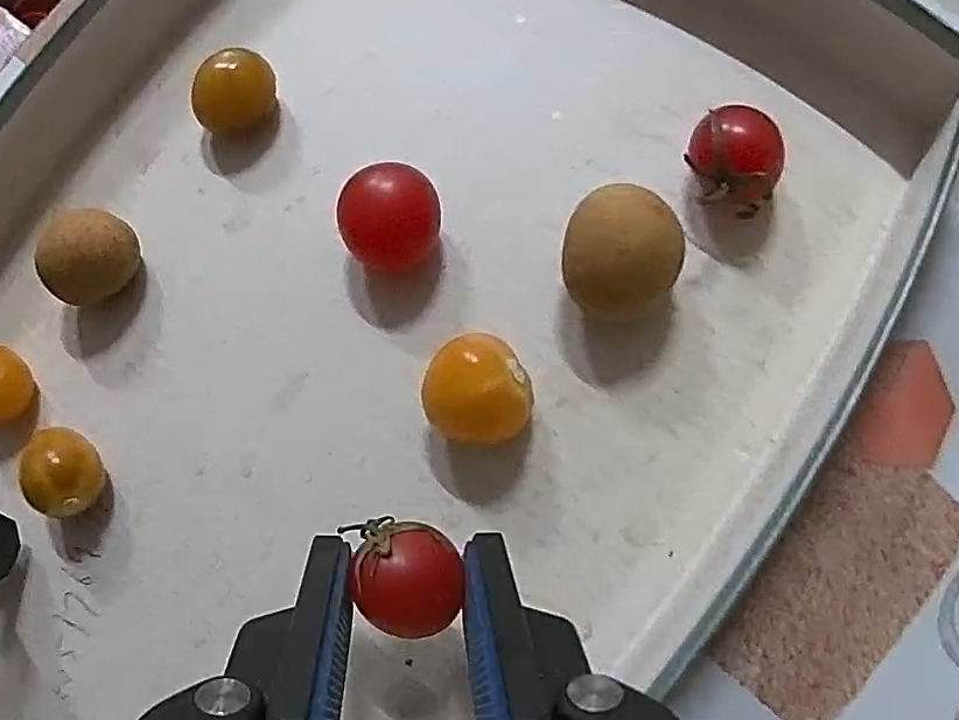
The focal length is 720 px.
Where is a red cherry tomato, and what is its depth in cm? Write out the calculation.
Location: (407, 579)
Edges: (400, 521), (412, 639)
Span in the image = √((412 - 400)² + (639 - 521)²) = 119 px
Actual span ≈ 2.1 cm
Distance from the camera = focal length · actual span / span in the image = 720 · 2.1 / 119 = 12.7 cm
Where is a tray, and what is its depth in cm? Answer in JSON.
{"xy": [917, 229], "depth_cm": 11.4}
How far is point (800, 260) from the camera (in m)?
0.144
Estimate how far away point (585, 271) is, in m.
0.135
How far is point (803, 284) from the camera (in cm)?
14.3
